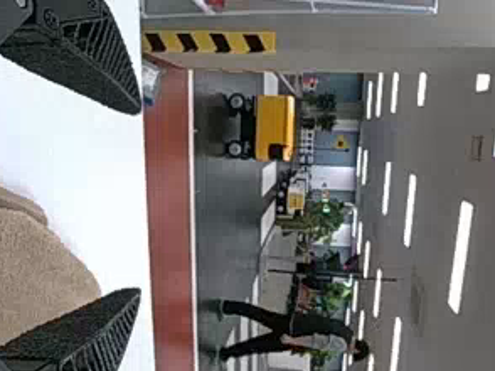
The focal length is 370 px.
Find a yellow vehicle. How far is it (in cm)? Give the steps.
Location: (266, 112)
Edge pixels: (259, 159), (261, 96)
Size in pixels = sqrt((261 - 259)^2 + (159 - 96)^2) = 63 px
Physical size ≈ 69.2 cm
Depth = focal length * physical size / size in pixels = 370 * 69.2 / 63 = 406.4 cm
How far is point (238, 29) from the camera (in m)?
1.960
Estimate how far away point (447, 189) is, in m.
4.667
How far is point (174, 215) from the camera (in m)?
2.801
